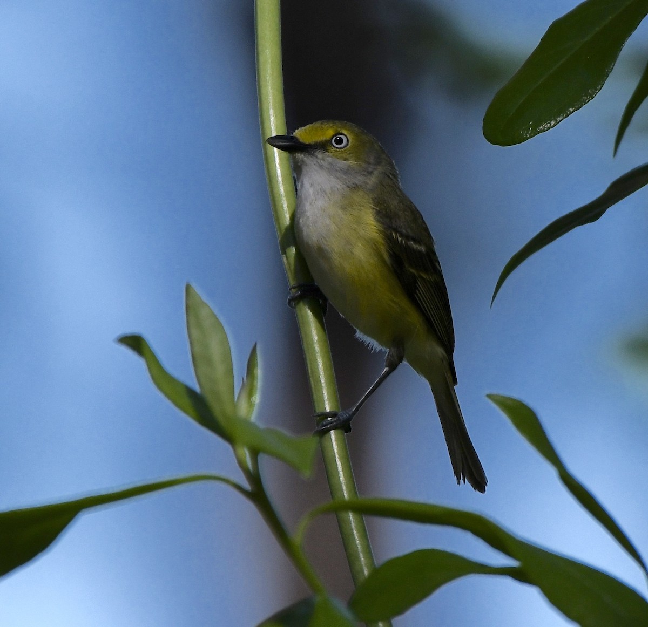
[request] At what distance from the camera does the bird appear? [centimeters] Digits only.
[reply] 38.4
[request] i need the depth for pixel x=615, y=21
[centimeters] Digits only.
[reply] 16.4
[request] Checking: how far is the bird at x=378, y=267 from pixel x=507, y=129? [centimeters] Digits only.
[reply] 21.3
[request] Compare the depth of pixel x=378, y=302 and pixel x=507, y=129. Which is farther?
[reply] pixel x=378, y=302
